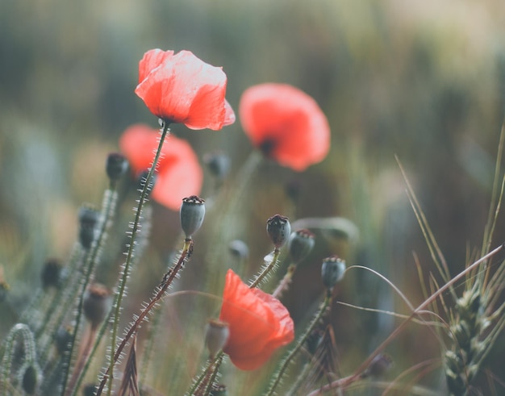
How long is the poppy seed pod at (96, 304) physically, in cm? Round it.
About 2 centimeters
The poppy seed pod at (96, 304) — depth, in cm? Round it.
About 44 centimeters
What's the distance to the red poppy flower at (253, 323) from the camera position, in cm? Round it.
About 40 centimeters
